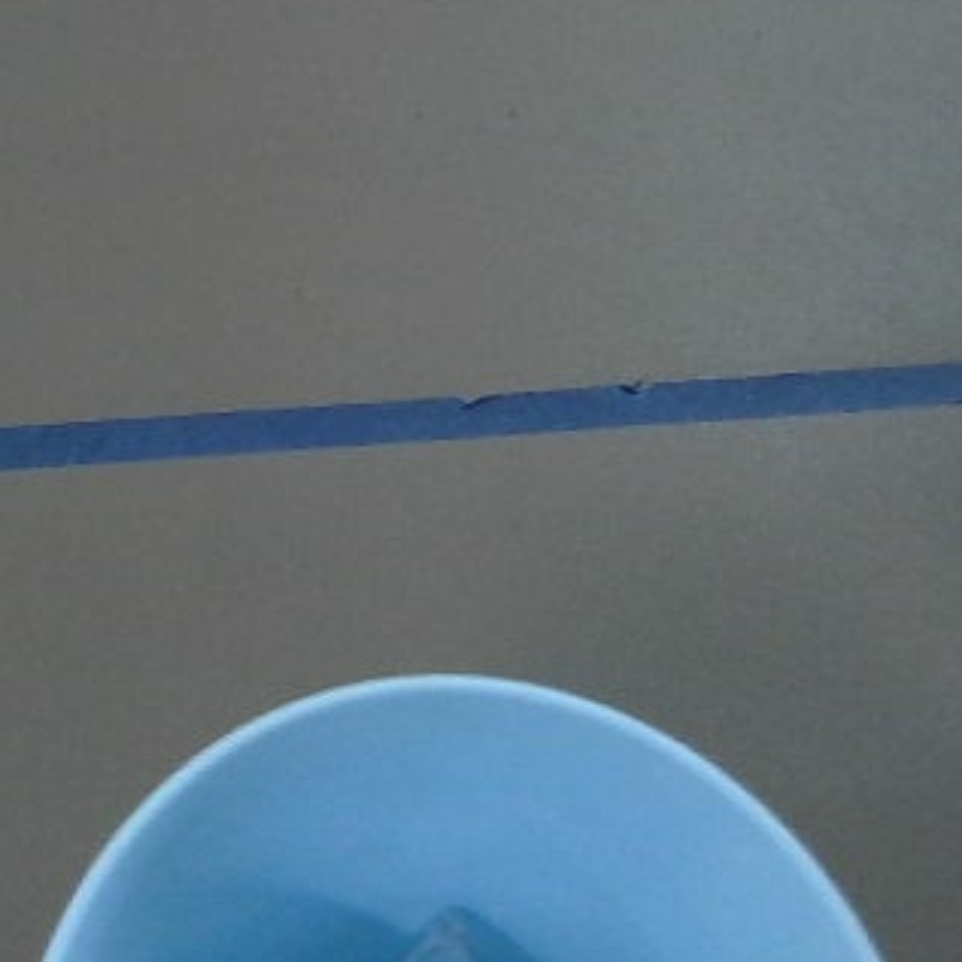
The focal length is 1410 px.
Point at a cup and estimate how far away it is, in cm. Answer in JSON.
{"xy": [468, 902], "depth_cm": 16.3}
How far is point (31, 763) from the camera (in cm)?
22.3
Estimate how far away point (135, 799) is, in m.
0.221
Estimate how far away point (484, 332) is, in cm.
27.7
